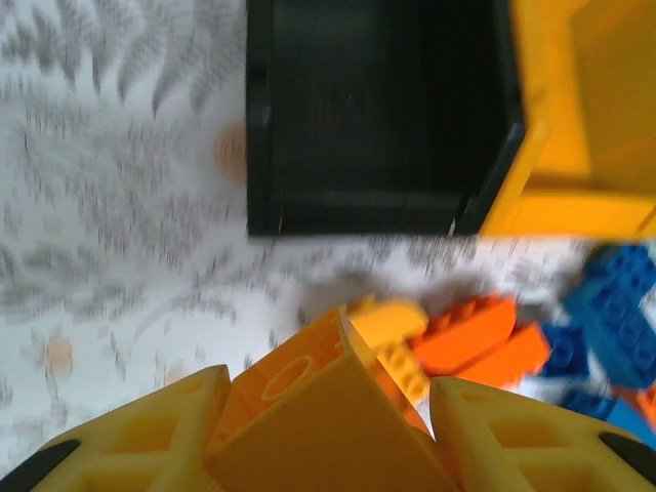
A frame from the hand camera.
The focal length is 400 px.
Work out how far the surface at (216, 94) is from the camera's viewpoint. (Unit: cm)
Around 22.8 cm.
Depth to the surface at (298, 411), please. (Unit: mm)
That's 69 mm.
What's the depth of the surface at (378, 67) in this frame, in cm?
Close to 24.9 cm.
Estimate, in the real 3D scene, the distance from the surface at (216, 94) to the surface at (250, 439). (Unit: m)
It's about 0.207 m.
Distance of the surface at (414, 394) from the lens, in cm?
19.3 cm, roughly.
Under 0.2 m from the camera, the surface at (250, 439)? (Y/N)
Y.
